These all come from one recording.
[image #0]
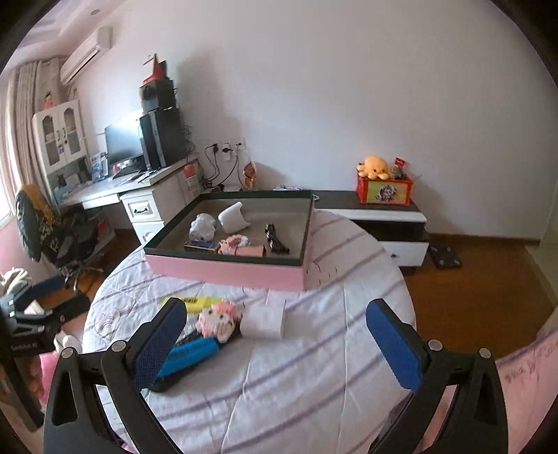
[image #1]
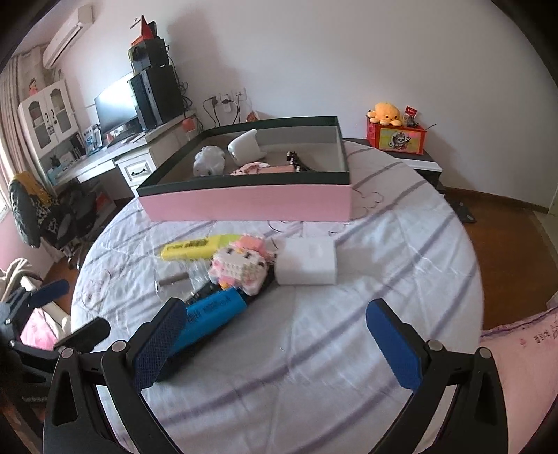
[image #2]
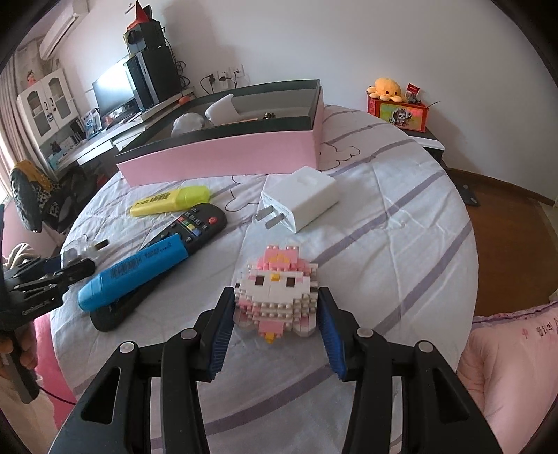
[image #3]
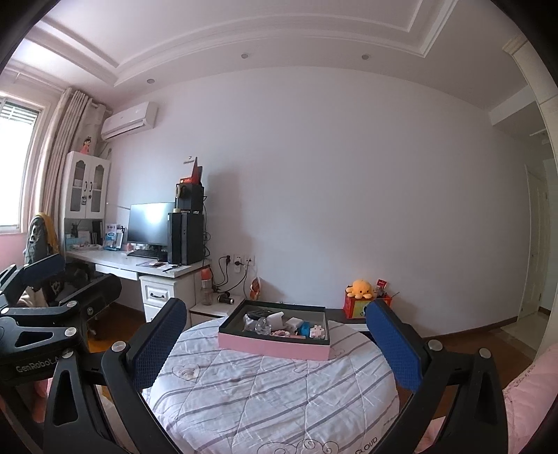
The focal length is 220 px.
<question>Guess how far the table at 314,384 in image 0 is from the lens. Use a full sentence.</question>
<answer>From the lens, the table at 314,384 in image 0 is about 17.9 cm away.</answer>
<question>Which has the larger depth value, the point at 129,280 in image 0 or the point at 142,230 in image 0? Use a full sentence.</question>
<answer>Of the point at 129,280 in image 0 and the point at 142,230 in image 0, the more distant from the viewpoint is the point at 142,230 in image 0.</answer>
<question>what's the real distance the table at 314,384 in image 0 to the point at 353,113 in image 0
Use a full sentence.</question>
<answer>The estimated distance from the point at 353,113 in image 0 to the table at 314,384 in image 0 is 133.2 cm.</answer>
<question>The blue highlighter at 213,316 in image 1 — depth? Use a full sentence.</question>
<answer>The blue highlighter at 213,316 in image 1 has a depth from the camera of 14.3 cm.</answer>
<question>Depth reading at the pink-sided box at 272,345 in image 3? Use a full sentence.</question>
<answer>By my estimate, the pink-sided box at 272,345 in image 3 is 46.7 cm from the camera.</answer>
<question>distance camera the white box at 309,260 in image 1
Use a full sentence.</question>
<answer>The white box at 309,260 in image 1 appears at a camera distance of 16.8 cm.</answer>
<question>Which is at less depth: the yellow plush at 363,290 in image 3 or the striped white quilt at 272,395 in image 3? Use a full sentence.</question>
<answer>Measured from the camera, the closer of the yellow plush at 363,290 in image 3 and the striped white quilt at 272,395 in image 3 is the striped white quilt.</answer>
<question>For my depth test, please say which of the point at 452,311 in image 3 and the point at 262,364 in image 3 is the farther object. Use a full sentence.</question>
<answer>Of the point at 452,311 in image 3 and the point at 262,364 in image 3, the one sitting further away is the point at 452,311 in image 3.</answer>
